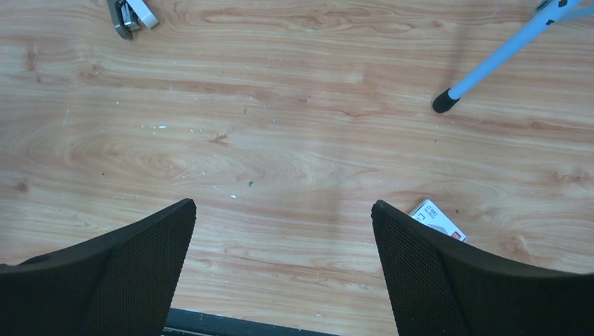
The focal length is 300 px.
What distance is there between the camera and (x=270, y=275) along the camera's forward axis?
0.344 m

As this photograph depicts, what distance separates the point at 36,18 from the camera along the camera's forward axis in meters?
0.403

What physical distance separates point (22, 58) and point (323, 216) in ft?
1.473

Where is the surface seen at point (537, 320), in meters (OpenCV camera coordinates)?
(0.043, 0.027, 0.052)

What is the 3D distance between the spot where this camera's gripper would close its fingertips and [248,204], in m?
0.212

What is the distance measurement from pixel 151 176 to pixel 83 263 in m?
0.321

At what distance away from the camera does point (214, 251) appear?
0.352 meters

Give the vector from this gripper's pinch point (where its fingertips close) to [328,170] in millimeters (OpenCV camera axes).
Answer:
(46, -15, 201)

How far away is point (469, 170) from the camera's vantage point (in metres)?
0.337

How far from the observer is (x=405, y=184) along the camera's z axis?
0.341m

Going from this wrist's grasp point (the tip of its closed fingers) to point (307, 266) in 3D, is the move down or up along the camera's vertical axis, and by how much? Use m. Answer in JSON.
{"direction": "down", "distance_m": 0.094}

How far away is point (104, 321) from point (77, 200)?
0.367m

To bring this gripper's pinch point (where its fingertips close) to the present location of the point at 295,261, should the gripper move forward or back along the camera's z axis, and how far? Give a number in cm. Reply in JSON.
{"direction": "forward", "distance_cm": 19.4}

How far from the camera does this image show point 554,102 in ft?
1.103

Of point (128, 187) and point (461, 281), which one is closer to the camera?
point (461, 281)

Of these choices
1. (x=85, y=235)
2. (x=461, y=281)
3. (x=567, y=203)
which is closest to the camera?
(x=461, y=281)

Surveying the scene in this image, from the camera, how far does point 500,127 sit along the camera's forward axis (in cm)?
33.8

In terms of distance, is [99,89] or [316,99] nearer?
[316,99]

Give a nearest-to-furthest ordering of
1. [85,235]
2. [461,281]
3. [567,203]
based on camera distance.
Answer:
[461,281] → [567,203] → [85,235]

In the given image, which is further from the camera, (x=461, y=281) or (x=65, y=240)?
(x=65, y=240)

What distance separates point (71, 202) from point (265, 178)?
0.248 meters

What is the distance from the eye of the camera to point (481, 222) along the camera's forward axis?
1.083 feet

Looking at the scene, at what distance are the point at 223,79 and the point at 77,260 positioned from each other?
328 mm

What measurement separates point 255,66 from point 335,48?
0.100 m

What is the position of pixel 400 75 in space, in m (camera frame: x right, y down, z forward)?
(0.125, -0.107, 0.354)

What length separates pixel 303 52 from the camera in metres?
0.367

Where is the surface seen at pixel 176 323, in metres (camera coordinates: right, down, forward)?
(-0.137, 0.183, 0.349)
